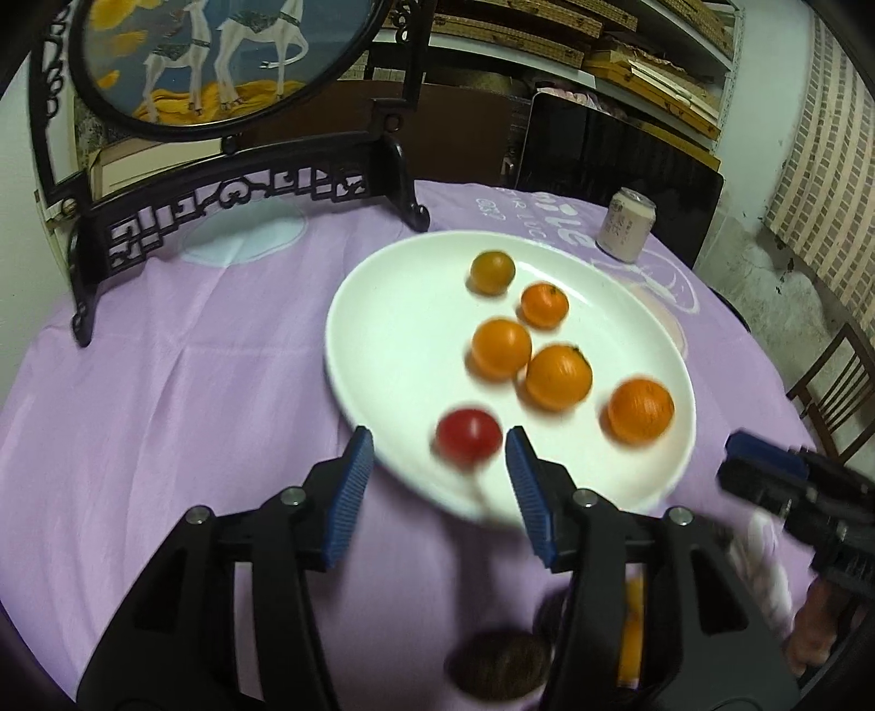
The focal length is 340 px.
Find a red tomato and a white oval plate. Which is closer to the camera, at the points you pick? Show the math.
Red tomato: at (469, 433), depth ~ 14.9 cm
White oval plate: at (405, 317), depth ~ 23.6 cm
Depths: 14.9 < 23.6
Answer: red tomato
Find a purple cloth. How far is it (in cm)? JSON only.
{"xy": [198, 396], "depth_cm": 17.0}
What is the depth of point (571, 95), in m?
0.832
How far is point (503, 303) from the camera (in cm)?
26.7
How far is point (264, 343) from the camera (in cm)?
21.1
